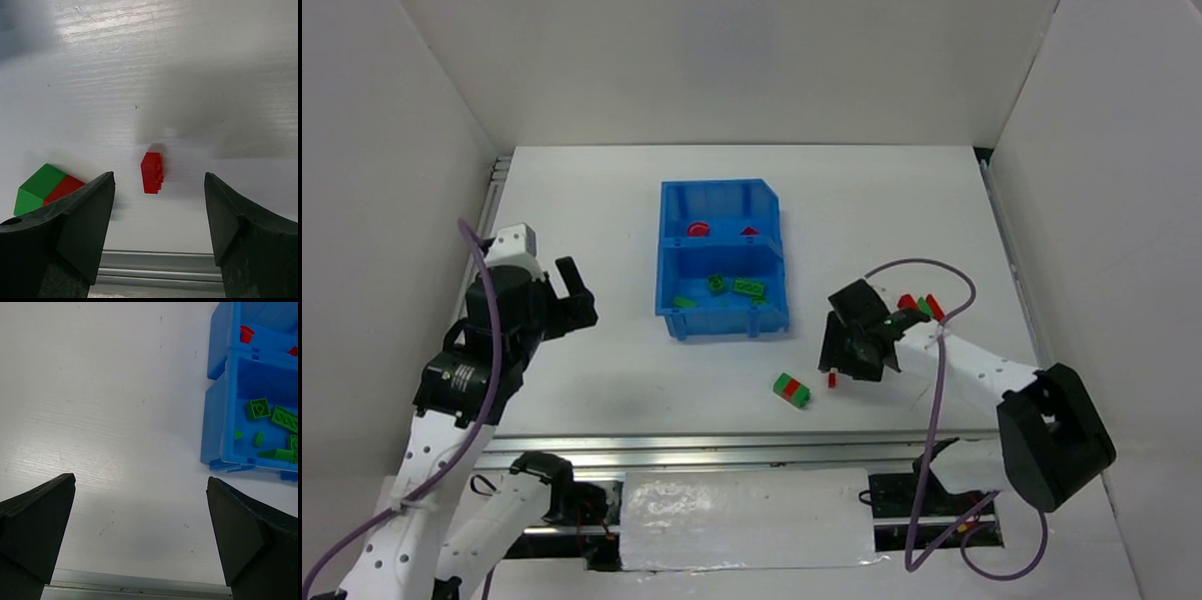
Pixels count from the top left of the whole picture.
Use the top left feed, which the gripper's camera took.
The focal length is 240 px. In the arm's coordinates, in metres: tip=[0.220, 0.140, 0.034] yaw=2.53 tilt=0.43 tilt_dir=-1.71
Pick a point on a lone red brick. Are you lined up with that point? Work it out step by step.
Lone red brick: pixel (152, 172)
Where the gripper would land: (166, 161)
Error right in the picture ≈ -0.007 m
Error up in the picture ≈ -0.002 m
Picture right, in the arm's axes = (cos(yaw), sin(yaw)) = (cos(2.53), sin(2.53)) = (-0.819, 0.574)
Picture up, in the arm's axes = (-sin(yaw), cos(yaw)) = (-0.574, -0.819)
Move = error right × picture right + error up × picture up = -0.007 × (-0.819, 0.574) + (-0.002) × (-0.574, -0.819) = (0.007, -0.002) m
Goal = tip + move = (0.220, 0.140) + (0.007, -0.002) = (0.227, 0.138) m
Distance to move = √(0.007² + (-0.002)²) = 0.007 m
Lined up (within 0.02 m)? 0.007 < 0.02, so yes
